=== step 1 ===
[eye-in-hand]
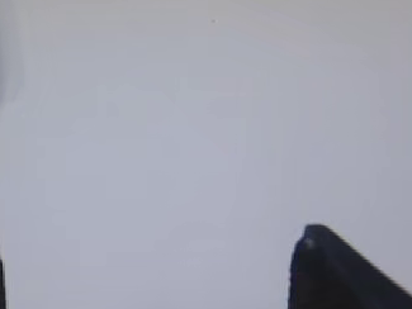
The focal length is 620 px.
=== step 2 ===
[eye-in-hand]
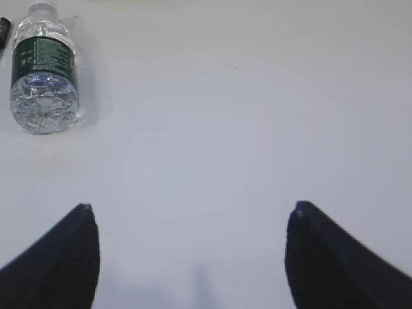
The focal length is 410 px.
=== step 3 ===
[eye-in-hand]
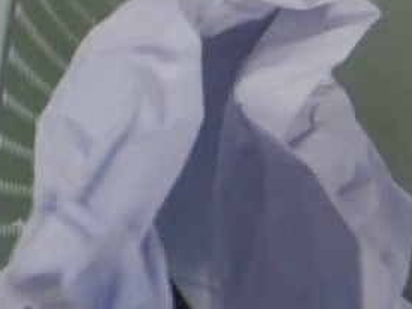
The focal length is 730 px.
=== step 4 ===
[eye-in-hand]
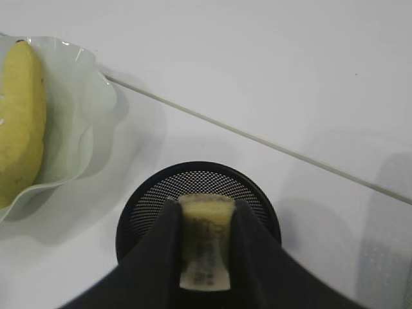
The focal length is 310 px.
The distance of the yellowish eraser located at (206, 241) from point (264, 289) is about four centimetres.
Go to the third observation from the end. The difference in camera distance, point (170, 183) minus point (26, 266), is twenty-nine centimetres.
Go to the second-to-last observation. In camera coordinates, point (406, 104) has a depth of twenty-eight centimetres.
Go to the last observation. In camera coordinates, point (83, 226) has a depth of twenty-seven centimetres.
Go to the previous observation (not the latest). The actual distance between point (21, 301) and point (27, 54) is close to eleven centimetres.
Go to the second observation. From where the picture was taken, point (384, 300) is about seven centimetres away.
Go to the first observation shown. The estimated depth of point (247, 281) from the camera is thirty-five centimetres.
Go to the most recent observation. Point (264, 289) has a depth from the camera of seven centimetres.
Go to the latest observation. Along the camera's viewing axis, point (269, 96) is thirty-six centimetres out.
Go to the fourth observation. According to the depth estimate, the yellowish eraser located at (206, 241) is eleven centimetres from the camera.
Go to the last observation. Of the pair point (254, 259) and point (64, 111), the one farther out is point (64, 111).
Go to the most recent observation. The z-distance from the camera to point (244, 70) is thirty-nine centimetres.
